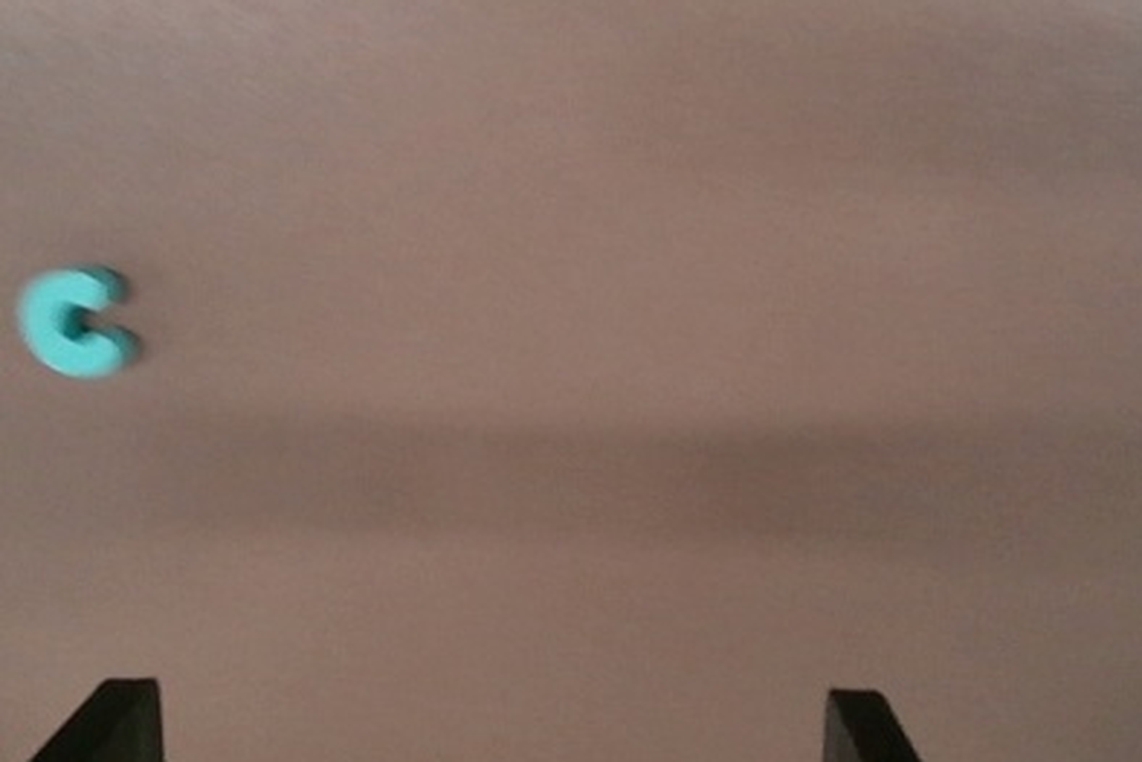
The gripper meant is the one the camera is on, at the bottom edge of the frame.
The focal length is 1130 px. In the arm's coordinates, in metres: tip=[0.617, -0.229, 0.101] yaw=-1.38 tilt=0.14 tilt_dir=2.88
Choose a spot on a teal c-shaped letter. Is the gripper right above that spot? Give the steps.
Teal c-shaped letter: at (71, 343)
Where the gripper would land: (549, 486)
Gap right in the picture ≈ -0.109 m
Gap up in the picture ≈ 0.037 m
Picture right, in the arm's axes = (cos(yaw), sin(yaw)) = (cos(-1.38), sin(-1.38)) = (0.190, -0.982)
Picture up, in the arm's axes = (-sin(yaw), cos(yaw)) = (0.982, 0.190)
Move = gap right × picture right + gap up × picture up = -0.109 × (0.190, -0.982) + 0.037 × (0.982, 0.190) = (0.016, 0.114) m
Target = tip + move = (0.617, -0.229) + (0.016, 0.114) = (0.633, -0.115) m
Distance to move = √(0.016² + 0.114²) = 0.115 m
Lined up (within 0.02 m)? 0.115 ≥ 0.02, so no
